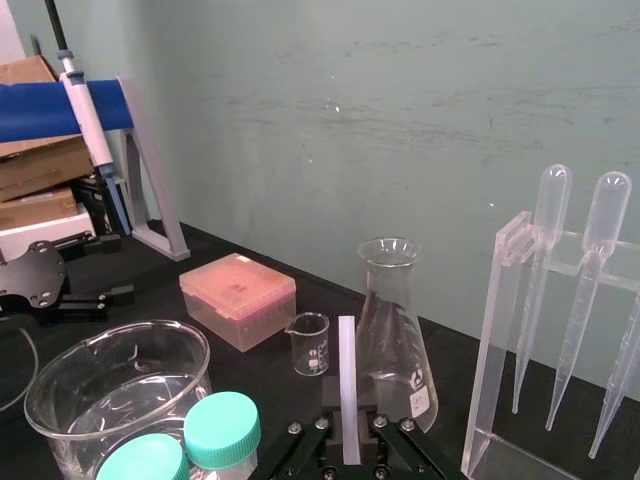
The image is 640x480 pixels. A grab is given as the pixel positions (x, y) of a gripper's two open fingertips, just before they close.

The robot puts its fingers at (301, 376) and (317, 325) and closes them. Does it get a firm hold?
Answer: Yes

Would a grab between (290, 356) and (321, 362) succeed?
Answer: No

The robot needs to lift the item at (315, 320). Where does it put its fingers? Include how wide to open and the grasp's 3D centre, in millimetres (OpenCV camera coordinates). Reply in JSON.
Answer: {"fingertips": [[277, 351], [340, 345]], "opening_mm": 62, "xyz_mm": [-14, 101, 387]}

